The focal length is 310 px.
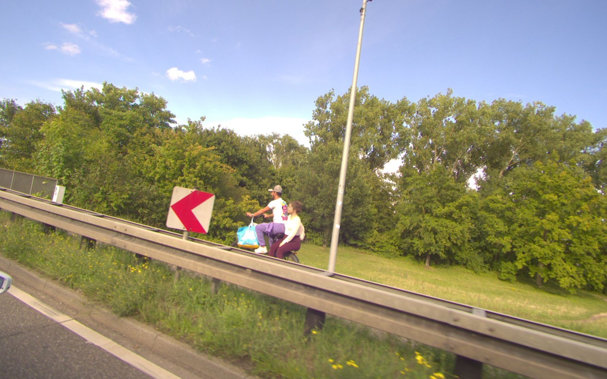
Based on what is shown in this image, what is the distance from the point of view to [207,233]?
12.8 feet

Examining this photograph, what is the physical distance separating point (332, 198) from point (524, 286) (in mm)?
24256

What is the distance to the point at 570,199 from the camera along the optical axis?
35.2 metres

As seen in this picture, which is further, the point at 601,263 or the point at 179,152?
the point at 601,263

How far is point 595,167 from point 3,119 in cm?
8500

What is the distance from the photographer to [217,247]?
590 inches

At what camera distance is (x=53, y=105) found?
2050cm

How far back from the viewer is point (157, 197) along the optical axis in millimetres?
15096

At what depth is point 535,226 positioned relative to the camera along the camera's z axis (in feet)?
112

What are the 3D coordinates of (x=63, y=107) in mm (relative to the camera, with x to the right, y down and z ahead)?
(-17285, -6211, 22352)

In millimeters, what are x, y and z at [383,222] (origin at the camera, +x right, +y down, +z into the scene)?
(10646, 3143, 42322)

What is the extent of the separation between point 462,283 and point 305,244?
29.0 m

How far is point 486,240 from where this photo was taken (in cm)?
4024

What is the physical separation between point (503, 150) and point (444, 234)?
34980 mm

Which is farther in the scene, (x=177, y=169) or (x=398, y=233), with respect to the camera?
(x=398, y=233)

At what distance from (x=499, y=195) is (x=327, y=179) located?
23.7 metres

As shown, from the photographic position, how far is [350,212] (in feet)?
114

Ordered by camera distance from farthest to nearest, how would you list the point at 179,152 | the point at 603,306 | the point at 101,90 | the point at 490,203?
the point at 490,203 → the point at 603,306 → the point at 101,90 → the point at 179,152

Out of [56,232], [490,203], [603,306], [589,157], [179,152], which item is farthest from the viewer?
[589,157]

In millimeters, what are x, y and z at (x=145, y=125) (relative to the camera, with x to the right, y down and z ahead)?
(-12953, -5684, 25363)

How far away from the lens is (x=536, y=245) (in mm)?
32513

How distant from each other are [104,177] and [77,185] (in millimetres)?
907

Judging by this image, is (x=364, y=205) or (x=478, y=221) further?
(x=478, y=221)
